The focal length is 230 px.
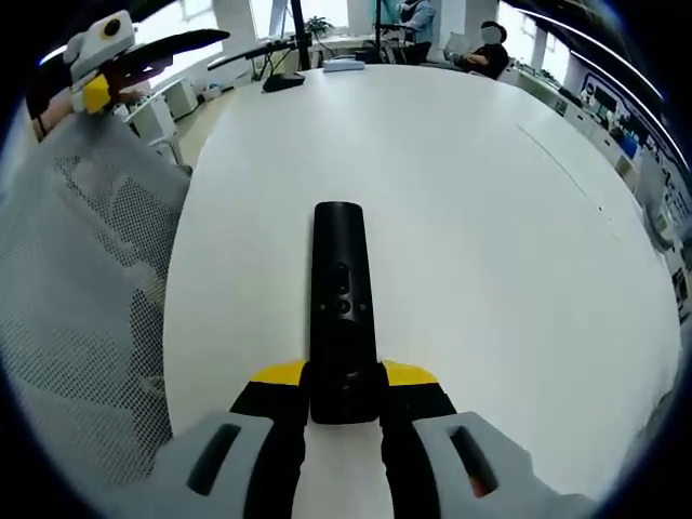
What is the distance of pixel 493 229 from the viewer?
0.562 ft

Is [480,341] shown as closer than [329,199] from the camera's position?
Yes

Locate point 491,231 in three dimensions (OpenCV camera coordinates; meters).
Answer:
(0.130, -0.025, 0.170)

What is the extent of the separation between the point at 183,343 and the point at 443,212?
9.51 inches

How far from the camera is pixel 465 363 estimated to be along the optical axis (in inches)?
4.75

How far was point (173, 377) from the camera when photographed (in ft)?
0.397

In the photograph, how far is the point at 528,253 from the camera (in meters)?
0.157

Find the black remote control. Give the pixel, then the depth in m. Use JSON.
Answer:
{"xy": [338, 308], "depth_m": 0.129}

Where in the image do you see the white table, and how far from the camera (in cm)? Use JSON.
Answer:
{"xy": [487, 216], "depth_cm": 17.9}

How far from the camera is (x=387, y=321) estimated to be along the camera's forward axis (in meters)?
0.141

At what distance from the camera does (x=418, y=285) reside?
15.1 centimetres

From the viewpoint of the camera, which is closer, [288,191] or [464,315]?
[464,315]

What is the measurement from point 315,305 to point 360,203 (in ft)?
0.334

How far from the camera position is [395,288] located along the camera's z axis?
0.498 feet

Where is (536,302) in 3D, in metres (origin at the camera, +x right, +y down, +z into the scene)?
(0.157, 0.034, 0.134)

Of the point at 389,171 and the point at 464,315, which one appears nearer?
the point at 464,315

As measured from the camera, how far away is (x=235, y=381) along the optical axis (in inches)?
4.86

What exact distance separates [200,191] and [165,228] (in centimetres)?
6.1

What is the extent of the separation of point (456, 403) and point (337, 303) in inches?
3.95
